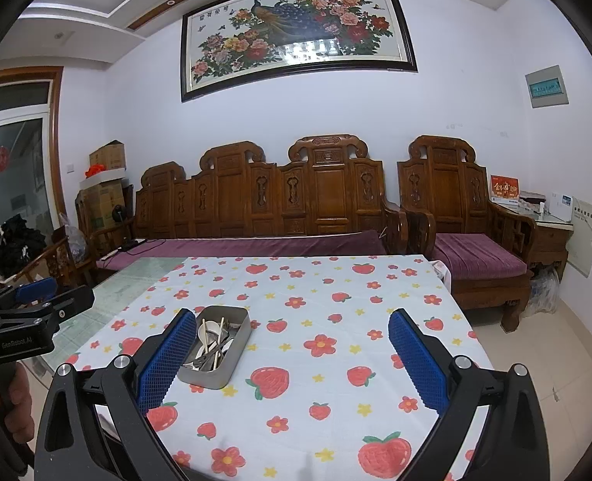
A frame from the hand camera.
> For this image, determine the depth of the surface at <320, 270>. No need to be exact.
81 cm
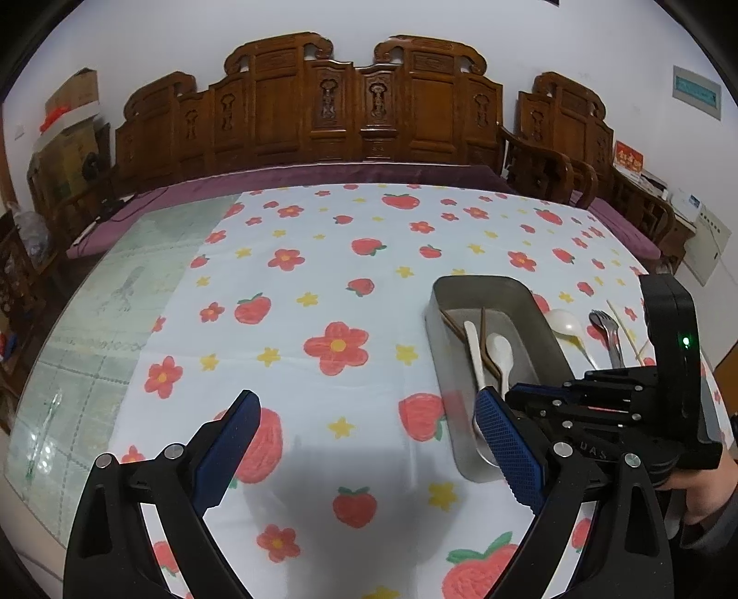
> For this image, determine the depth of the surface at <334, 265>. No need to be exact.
40 cm
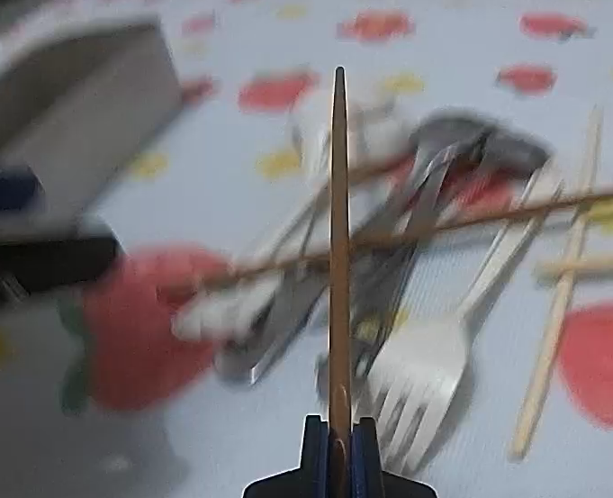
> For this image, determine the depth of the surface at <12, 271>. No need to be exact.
12 cm
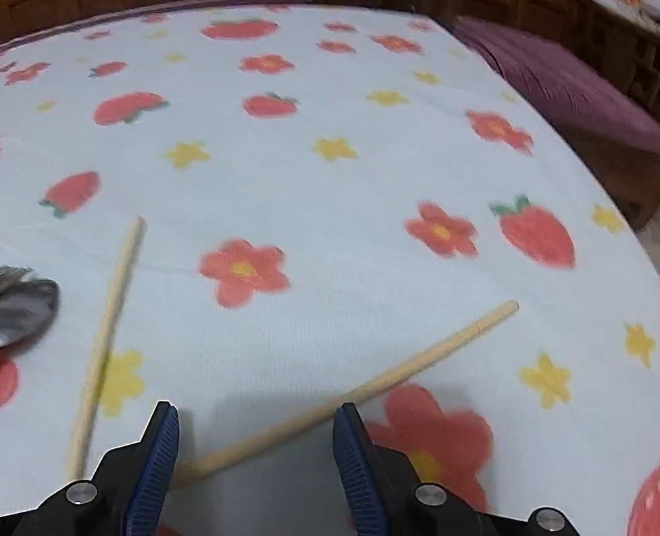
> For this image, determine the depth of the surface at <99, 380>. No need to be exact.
12 cm
